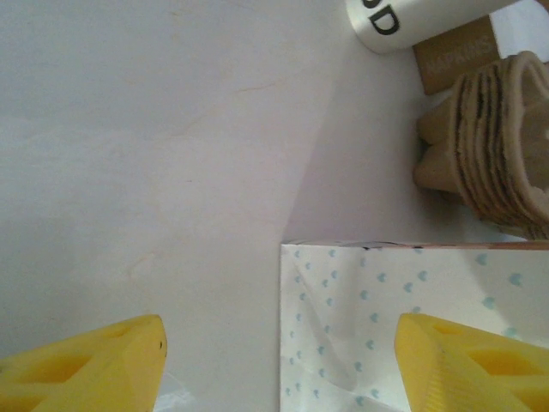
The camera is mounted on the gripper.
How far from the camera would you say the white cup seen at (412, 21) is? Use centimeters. 21 cm
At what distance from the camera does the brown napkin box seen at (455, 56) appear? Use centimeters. 25 cm
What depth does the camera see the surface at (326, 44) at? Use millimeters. 213 mm
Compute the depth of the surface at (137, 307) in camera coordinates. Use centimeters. 13 cm
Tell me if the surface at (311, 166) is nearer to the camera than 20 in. Yes
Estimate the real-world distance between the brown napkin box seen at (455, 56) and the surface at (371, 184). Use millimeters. 124 mm
